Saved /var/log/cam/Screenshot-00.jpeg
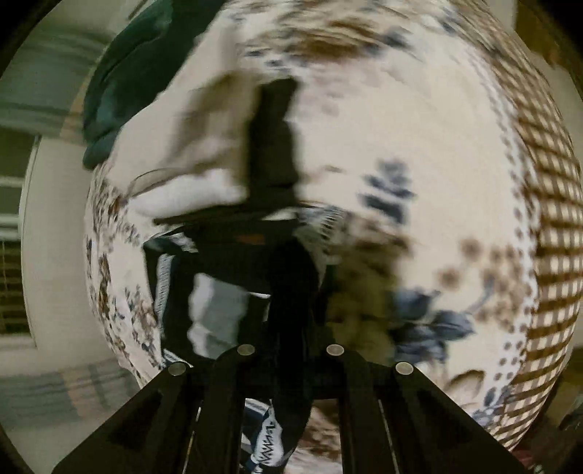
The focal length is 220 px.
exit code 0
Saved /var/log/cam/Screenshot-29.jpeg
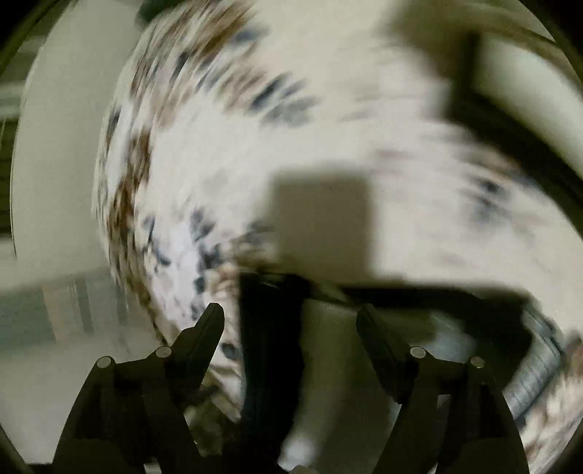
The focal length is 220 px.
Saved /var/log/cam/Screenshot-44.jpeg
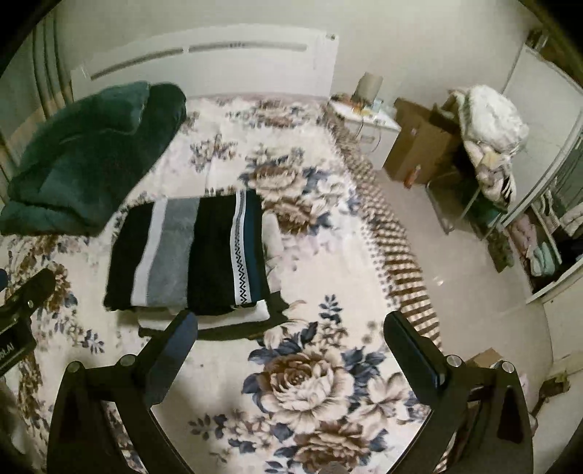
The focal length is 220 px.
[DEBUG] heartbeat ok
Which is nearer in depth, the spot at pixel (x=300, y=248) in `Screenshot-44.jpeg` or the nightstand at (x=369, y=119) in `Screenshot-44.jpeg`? the spot at pixel (x=300, y=248) in `Screenshot-44.jpeg`
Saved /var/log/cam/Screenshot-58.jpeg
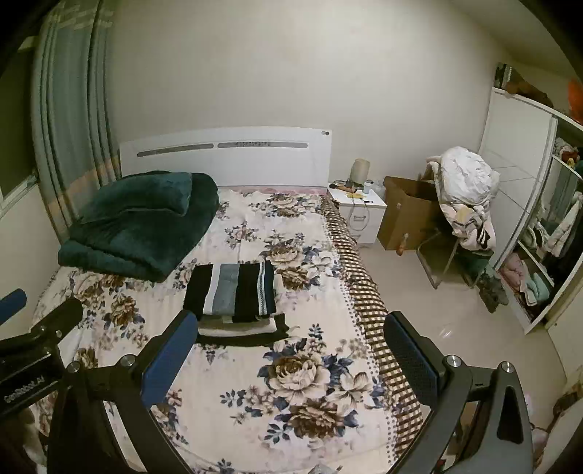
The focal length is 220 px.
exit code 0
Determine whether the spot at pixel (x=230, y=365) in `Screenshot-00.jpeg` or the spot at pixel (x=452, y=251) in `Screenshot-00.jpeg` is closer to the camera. the spot at pixel (x=230, y=365) in `Screenshot-00.jpeg`
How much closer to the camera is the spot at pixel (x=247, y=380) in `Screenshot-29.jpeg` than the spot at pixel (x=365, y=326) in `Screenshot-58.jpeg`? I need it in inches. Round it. 21 inches
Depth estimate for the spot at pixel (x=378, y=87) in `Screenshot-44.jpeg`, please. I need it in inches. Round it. 43 inches
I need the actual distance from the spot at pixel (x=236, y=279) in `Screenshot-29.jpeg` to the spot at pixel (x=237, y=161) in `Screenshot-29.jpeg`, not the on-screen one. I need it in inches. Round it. 4 inches
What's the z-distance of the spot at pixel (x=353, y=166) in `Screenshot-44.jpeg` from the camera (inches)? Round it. 28 inches
